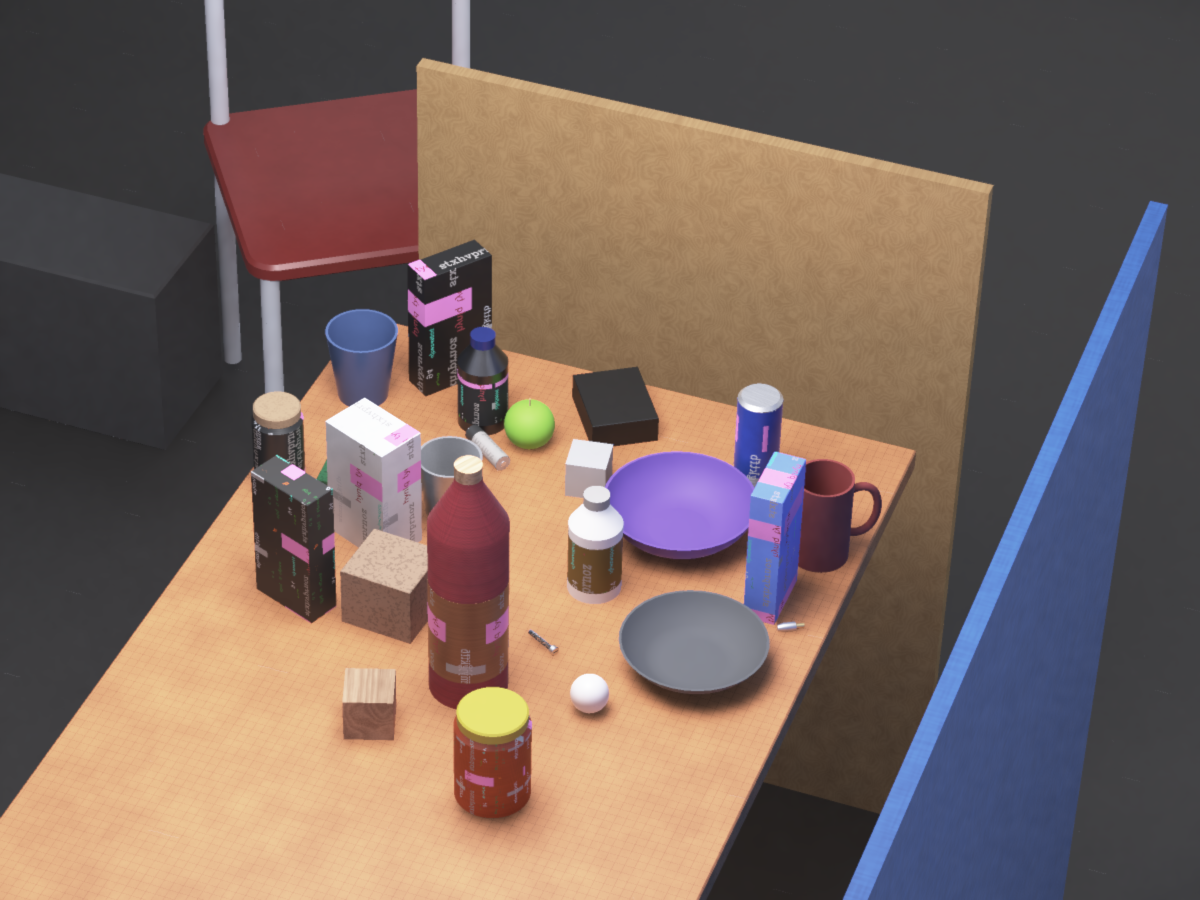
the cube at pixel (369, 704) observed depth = 12.3 ft.
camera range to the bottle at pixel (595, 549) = 12.9 ft.
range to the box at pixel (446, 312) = 13.8 ft.
